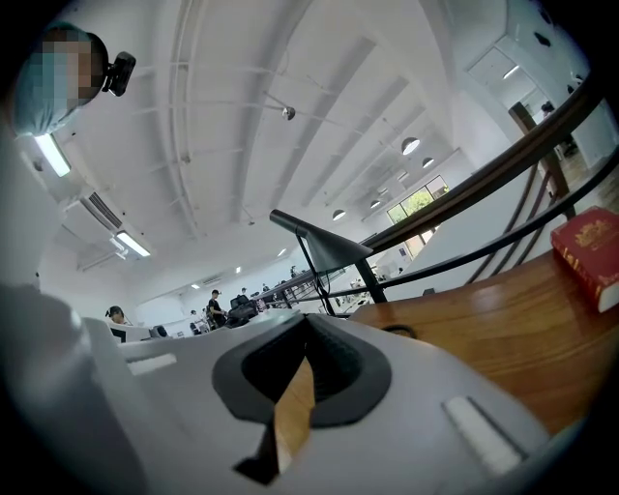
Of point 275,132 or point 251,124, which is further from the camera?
point 275,132

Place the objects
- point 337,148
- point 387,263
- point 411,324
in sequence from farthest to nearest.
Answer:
point 387,263
point 337,148
point 411,324

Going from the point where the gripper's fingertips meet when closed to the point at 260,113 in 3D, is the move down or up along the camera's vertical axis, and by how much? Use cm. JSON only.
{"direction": "up", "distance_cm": 238.7}

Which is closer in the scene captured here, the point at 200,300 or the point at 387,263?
the point at 200,300

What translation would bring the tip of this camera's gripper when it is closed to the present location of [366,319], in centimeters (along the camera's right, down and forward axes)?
(29.6, 31.7, 53.9)

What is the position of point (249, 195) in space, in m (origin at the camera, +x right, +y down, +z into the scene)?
(-1.763, -1.478, 4.157)

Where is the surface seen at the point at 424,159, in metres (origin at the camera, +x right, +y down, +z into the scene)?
(4.519, -3.304, 4.288)

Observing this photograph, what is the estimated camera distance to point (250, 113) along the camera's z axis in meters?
2.069

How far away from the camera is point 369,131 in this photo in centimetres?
347.2

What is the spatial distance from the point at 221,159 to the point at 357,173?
185.10 inches

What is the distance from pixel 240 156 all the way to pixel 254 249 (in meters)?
3.186

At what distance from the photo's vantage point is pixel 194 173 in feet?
8.165

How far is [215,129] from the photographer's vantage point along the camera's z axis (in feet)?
6.388

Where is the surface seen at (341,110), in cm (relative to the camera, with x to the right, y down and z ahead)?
(82.4, -317.5, 270.8)

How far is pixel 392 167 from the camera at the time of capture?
536.2 cm

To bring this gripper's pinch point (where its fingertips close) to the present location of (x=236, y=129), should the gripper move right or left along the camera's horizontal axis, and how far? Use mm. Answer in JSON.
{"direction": "left", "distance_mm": 1341}

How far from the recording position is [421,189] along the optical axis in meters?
5.204

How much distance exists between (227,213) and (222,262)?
169.7 centimetres

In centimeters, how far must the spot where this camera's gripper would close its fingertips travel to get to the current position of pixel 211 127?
320.7

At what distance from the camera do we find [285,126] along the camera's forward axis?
270.9cm

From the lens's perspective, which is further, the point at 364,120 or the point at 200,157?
the point at 364,120

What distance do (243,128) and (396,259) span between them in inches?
291.95

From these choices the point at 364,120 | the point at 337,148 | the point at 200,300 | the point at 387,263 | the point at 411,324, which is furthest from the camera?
the point at 387,263

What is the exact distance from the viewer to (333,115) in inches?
109.08

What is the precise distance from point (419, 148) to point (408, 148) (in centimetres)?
279.9

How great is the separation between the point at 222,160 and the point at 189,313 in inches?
237.75

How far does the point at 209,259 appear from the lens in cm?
447.7
